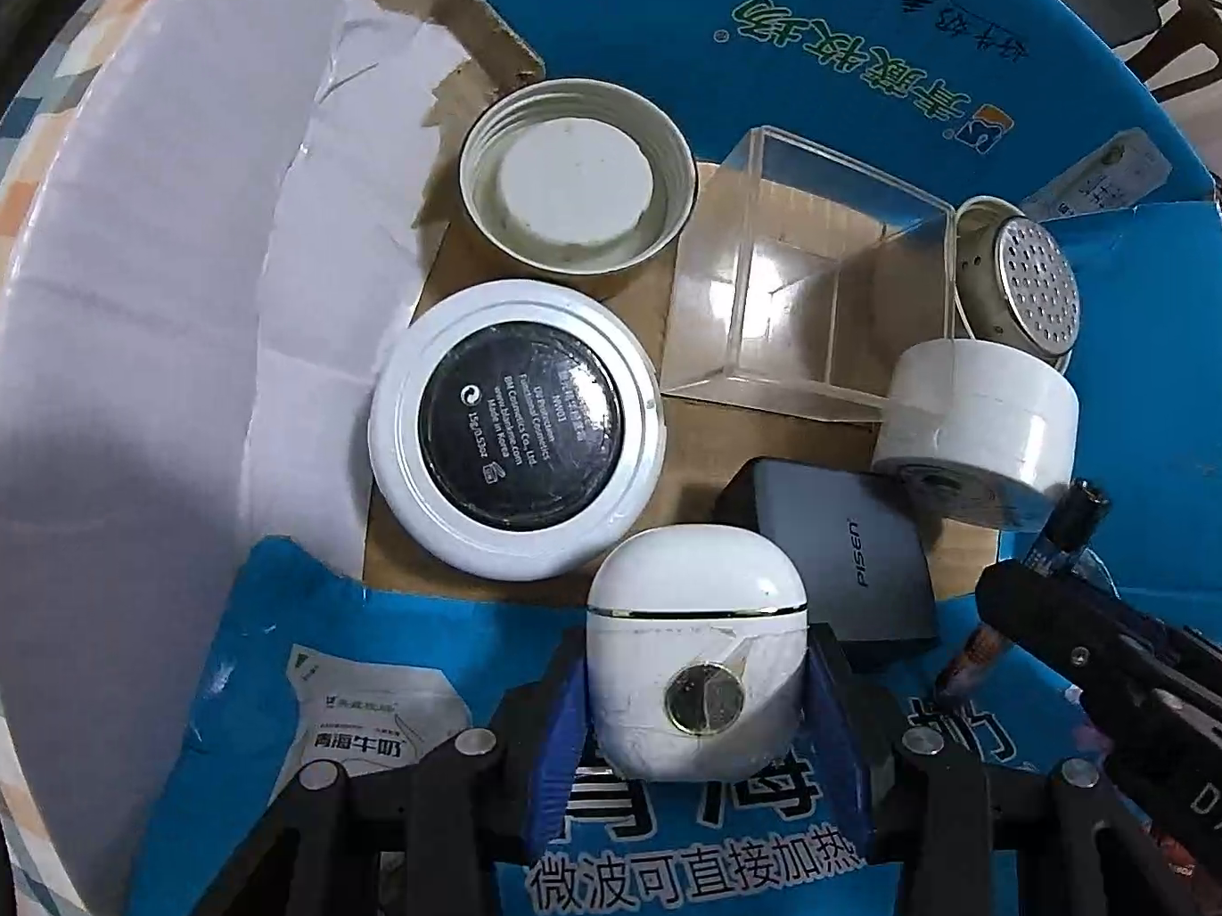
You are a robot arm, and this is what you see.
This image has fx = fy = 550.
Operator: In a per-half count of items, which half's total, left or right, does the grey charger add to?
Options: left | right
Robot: right
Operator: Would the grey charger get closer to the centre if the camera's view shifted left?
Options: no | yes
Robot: no
